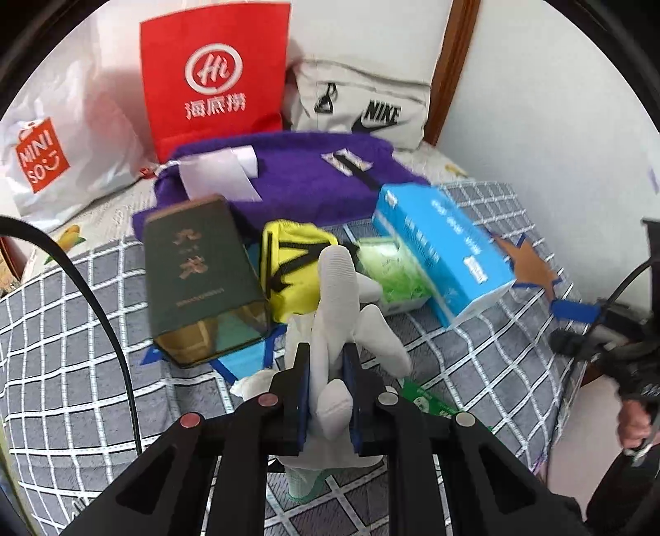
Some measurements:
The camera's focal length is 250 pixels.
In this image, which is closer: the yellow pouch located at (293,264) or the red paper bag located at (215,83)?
The yellow pouch.
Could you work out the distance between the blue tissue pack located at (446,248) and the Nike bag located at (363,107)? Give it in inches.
13.3 inches.
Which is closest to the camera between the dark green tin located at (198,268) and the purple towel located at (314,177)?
The dark green tin.
